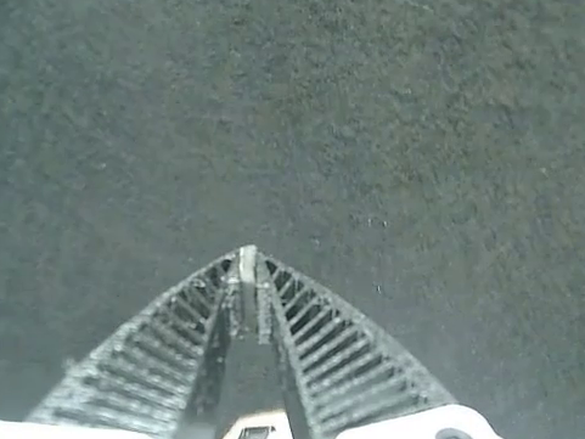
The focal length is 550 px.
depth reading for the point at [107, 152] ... 21.5 cm.
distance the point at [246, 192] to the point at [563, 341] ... 13.6 cm.
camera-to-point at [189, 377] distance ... 9.2 cm.
